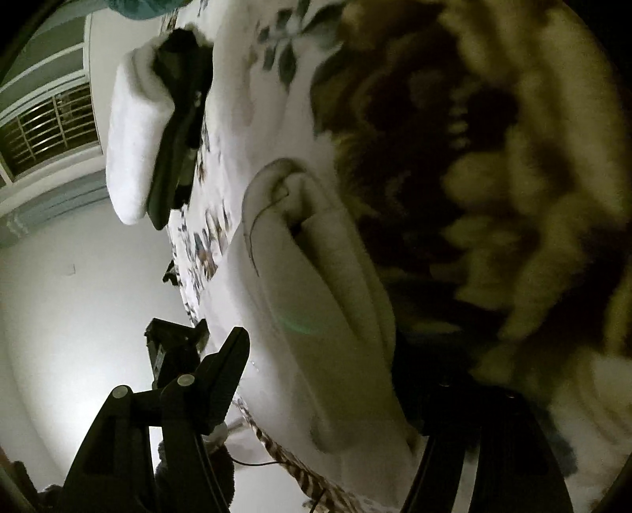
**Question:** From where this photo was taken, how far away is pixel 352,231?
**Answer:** 0.085 m

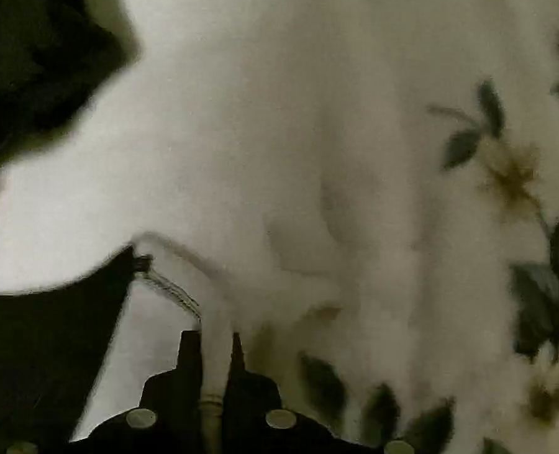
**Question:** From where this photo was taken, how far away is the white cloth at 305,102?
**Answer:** 0.127 m

